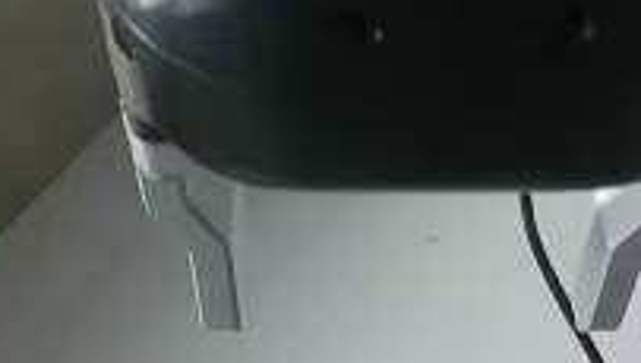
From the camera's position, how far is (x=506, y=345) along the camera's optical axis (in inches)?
48.09

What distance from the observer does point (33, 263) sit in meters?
2.048

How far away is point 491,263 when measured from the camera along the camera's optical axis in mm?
1343

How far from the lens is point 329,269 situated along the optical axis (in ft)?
4.996

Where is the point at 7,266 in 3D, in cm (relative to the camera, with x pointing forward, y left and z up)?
(209.7, 68.1, -18.7)

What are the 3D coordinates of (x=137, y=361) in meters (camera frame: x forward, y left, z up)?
(1.626, 0.314, -0.308)

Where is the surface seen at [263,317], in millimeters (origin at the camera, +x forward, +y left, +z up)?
(1527, 92, -218)

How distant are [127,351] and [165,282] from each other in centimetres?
15.2

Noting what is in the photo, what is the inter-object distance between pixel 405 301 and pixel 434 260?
7.8 cm

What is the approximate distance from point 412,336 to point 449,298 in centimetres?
7.6

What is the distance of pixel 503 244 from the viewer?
1355mm

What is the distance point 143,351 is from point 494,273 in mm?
649

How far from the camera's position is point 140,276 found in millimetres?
1798

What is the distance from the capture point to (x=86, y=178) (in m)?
2.198

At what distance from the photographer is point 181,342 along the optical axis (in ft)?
5.241

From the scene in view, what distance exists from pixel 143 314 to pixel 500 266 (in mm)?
697

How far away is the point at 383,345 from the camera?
4.403ft
